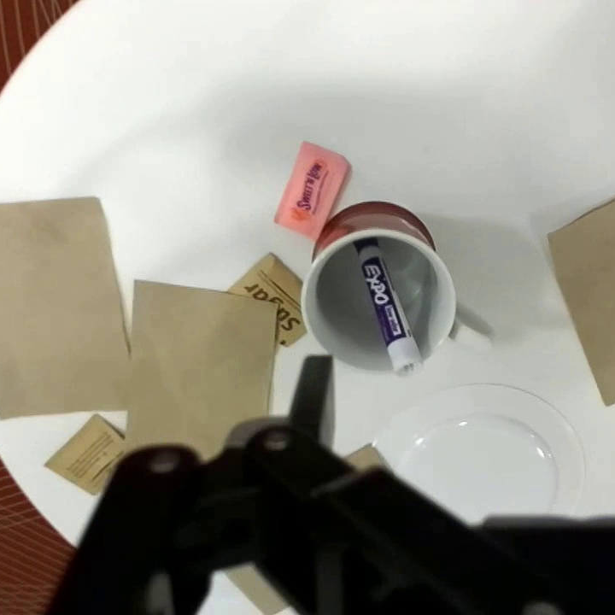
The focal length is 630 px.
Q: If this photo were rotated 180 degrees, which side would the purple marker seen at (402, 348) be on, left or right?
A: left
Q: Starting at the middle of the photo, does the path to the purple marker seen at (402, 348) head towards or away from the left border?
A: away from
